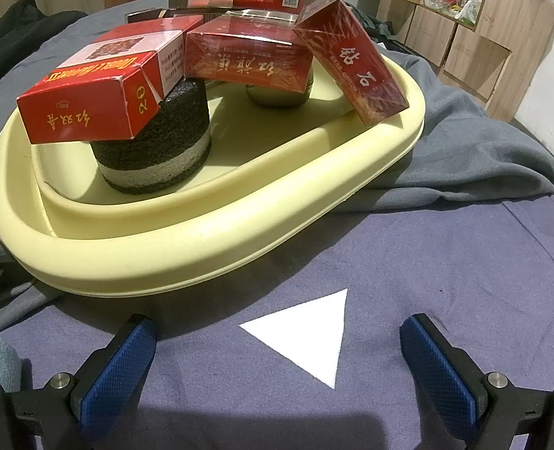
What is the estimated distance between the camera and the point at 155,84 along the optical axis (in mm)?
105

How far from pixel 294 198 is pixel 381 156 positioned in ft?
0.160

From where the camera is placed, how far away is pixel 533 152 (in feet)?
0.572

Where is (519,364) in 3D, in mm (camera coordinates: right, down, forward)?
(126, 73, 106)

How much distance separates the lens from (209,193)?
0.119 metres

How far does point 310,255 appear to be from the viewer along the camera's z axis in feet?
0.486

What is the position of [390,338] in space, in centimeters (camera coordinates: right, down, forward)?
(5.1, 5.1, 12.3)

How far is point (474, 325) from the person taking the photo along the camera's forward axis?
0.411 feet

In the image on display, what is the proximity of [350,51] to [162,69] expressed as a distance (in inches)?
3.14

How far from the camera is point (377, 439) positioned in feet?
0.302

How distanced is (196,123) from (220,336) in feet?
0.335

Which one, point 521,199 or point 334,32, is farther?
point 521,199

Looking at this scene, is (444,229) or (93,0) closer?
(444,229)

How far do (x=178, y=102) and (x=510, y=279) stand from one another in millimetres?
208

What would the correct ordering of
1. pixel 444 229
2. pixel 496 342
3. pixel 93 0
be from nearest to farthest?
pixel 496 342 < pixel 444 229 < pixel 93 0

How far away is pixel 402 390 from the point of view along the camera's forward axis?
106 mm

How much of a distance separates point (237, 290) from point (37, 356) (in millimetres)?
105

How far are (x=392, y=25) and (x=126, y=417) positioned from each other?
2.621 m

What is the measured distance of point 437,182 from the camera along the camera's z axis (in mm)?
173

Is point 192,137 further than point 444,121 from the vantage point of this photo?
No

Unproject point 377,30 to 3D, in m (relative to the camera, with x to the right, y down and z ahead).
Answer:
(0.711, -1.388, 1.747)

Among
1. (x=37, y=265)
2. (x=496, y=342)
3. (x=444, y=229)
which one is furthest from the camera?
(x=444, y=229)

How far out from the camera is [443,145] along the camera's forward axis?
19.8 centimetres
